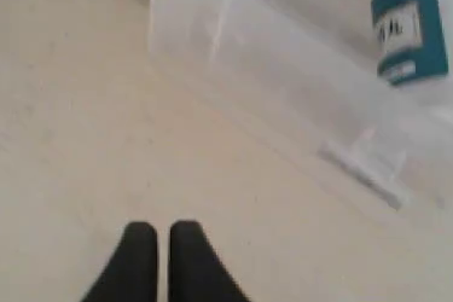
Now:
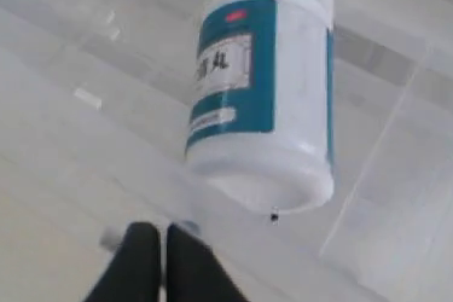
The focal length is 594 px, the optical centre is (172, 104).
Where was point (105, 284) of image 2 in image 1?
on the gripper
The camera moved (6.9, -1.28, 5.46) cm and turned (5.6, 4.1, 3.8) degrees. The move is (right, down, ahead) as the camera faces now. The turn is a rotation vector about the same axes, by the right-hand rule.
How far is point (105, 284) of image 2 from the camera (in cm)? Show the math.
Same point in image 1: it moves with the camera, so can't triangulate
Depth ≈ 9.0 cm
